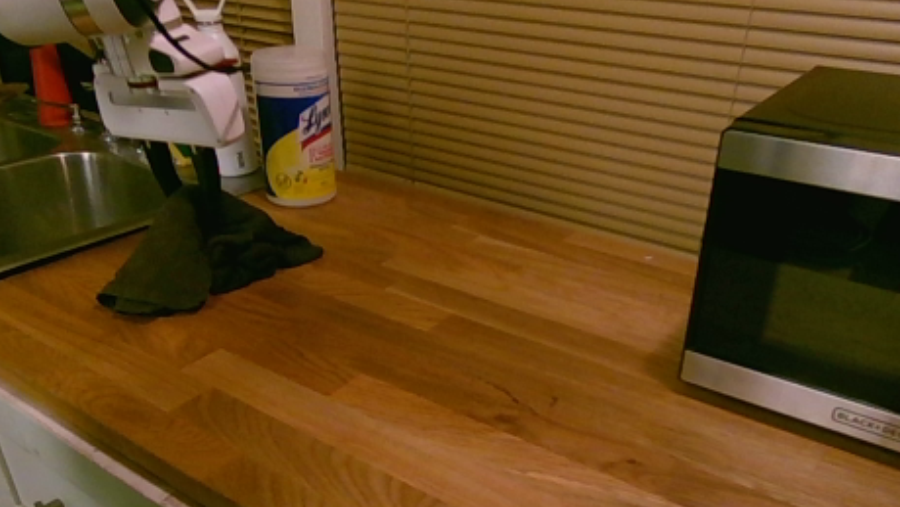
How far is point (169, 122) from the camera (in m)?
0.842
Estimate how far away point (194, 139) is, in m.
0.835
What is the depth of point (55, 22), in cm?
69.1
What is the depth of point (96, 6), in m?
0.682
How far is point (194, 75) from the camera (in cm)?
78.8
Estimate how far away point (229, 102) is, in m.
0.812
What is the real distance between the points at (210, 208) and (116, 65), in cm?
17.7
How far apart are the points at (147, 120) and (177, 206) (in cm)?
10.8
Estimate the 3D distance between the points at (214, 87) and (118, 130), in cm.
17.7
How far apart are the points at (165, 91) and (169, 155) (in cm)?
10.2
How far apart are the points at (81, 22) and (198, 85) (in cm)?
12.0
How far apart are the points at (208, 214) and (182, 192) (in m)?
0.058
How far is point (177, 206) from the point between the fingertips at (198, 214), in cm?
2.7
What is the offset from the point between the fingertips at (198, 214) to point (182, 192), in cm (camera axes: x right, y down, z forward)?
-1.9, -2.6, 0.1
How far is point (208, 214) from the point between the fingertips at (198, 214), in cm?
3.5
